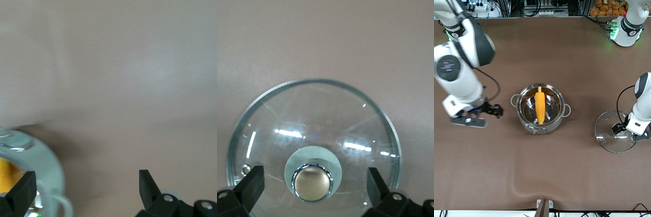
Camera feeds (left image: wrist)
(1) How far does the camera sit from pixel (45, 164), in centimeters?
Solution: 34.0 centimeters
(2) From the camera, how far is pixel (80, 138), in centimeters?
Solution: 42.4 centimeters
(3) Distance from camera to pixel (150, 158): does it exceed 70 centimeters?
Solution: no
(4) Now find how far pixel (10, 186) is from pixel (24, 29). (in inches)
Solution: 13.7 inches
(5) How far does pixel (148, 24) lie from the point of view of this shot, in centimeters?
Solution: 40.9 centimeters
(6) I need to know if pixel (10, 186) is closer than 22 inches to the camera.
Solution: yes
